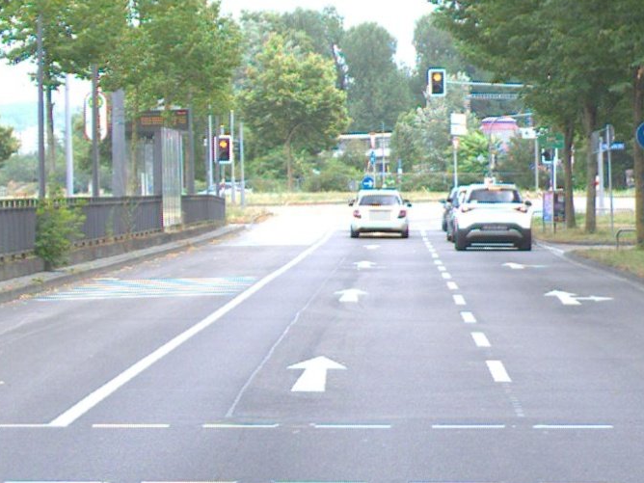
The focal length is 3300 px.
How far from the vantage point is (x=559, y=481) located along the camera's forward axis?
17017 millimetres

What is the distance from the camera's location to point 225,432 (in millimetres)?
20346

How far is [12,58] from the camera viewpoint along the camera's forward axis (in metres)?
51.9

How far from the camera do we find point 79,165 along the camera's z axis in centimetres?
6198

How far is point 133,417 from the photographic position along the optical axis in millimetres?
21266

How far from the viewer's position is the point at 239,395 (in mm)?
23292

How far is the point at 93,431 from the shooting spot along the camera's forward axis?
2035 centimetres
